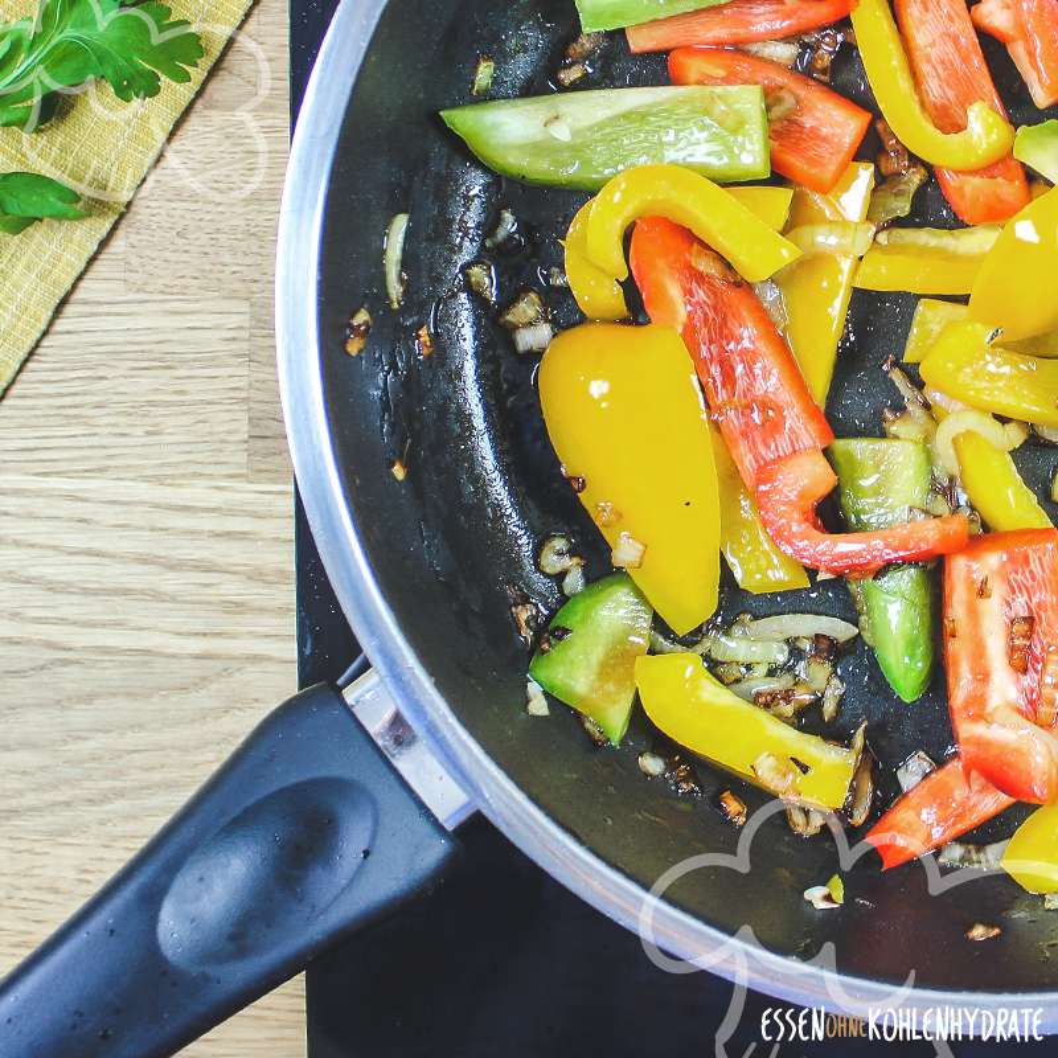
<question>the depth at the sliced bell pepper at pixel (618, 132), in centimetres? Digits only.</question>
<answer>34.5</answer>
<question>what depth is the chopped onion piece at pixel (800, 627) at
Give it in centimetres. Digits only.</question>
<answer>35.6</answer>
<question>Judging from the image, how far is the chopped onion piece at pixel (800, 627) from pixel (619, 672), in centimetres? Digits only.</question>
<answer>4.3</answer>
<question>How far does the camera sit from the curved pepper slice at pixel (640, 459), in centimetres? Digits only.</question>
<answer>33.9</answer>
<question>Camera distance of pixel (429, 27), in centimetres? Digits only.</question>
<answer>33.4</answer>
